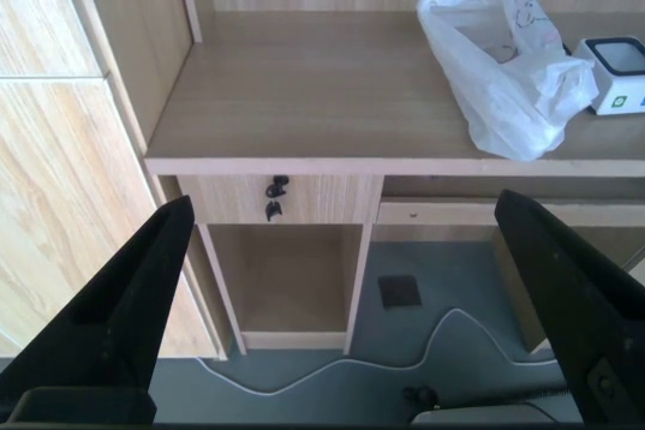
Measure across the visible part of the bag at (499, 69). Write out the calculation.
Actual size ≈ 15.5 cm
Endpoints: (453, 90), (561, 42)
Size in pixels = √((561 − 453)² + (90 − 42)²) = 118 px
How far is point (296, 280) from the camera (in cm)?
100.2
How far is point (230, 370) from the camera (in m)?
0.975
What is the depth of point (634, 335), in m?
0.074
